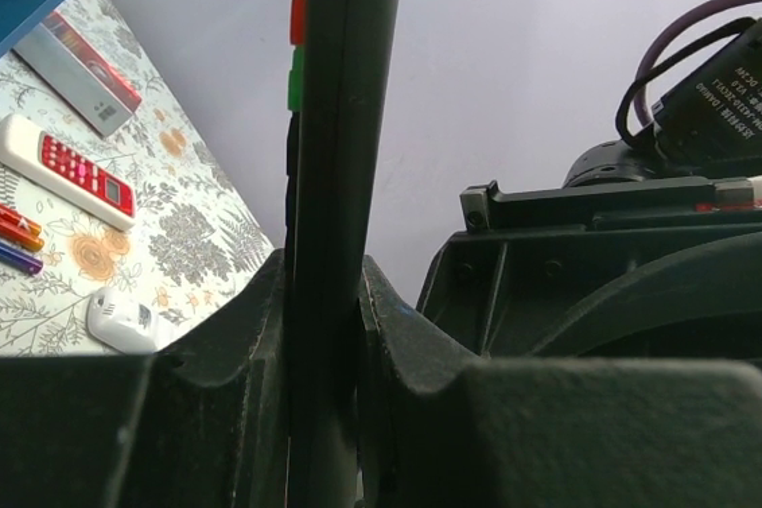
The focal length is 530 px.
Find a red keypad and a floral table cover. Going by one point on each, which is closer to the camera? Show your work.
Red keypad: pixel (61, 158), depth ≈ 44.1 cm
Floral table cover: pixel (195, 248), depth ≈ 58.5 cm
Compare the depths: 44.1 < 58.5
Closer: red keypad
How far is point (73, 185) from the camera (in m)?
0.436
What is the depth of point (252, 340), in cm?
8.4
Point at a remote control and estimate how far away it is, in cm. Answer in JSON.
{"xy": [31, 151], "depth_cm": 41.4}
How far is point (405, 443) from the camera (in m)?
0.055
